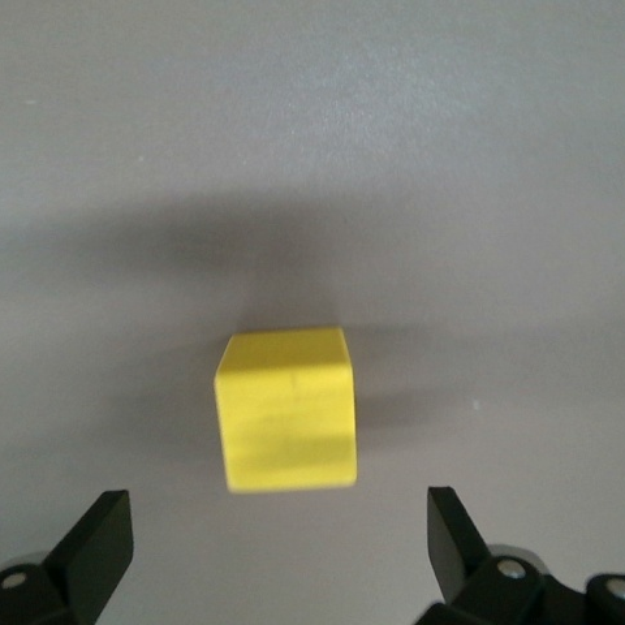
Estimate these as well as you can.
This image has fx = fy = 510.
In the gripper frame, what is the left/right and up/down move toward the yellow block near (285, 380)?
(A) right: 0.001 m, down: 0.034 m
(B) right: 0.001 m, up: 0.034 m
(B)
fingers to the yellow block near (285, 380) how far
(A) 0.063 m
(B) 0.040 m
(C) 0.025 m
(B)
